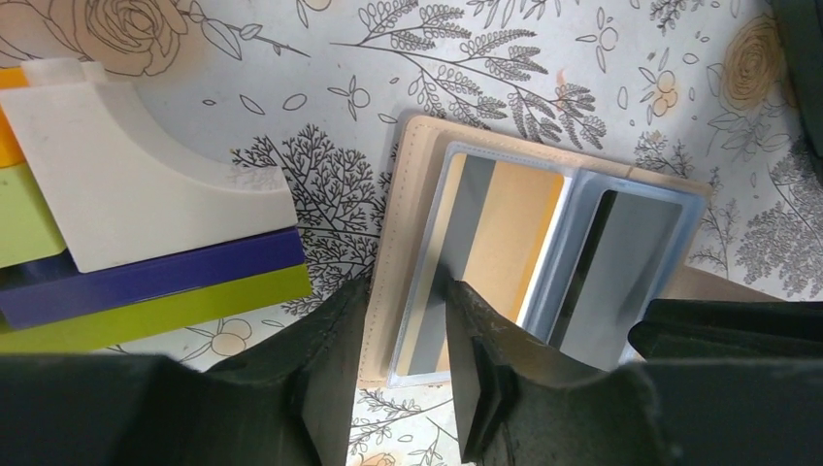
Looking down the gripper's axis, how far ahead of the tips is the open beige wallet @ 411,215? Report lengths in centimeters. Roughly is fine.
2 cm
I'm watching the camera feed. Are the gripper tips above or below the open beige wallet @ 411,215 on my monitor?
below
